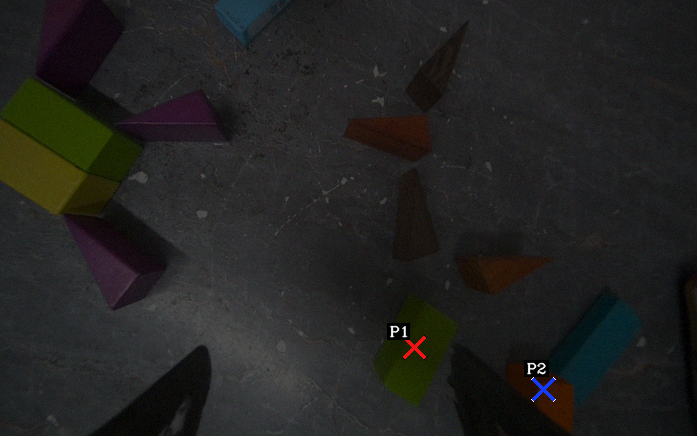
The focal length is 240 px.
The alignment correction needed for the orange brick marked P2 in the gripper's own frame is 6 in right and 4 in down.
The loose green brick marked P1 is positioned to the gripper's right.
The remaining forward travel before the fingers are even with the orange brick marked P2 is 2 in.
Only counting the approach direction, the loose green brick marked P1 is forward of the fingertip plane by 2 in.
